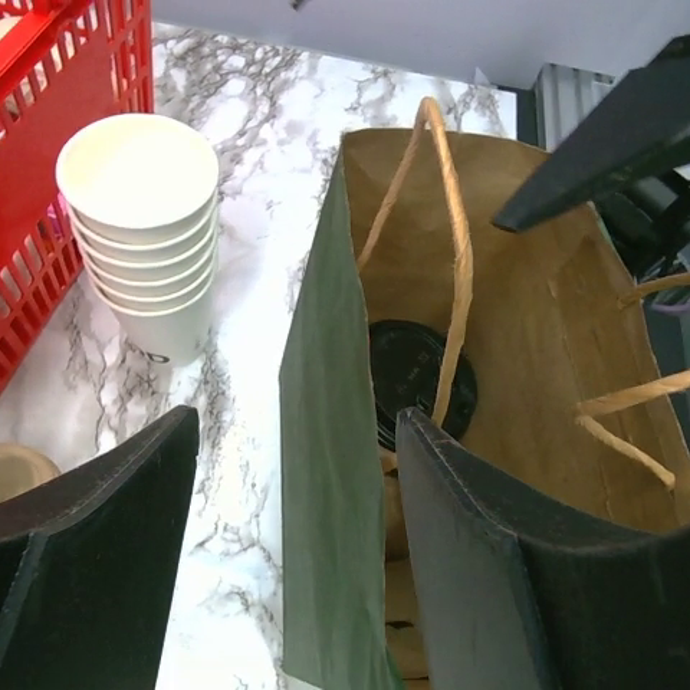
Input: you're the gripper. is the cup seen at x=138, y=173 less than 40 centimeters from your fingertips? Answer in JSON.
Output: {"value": true}
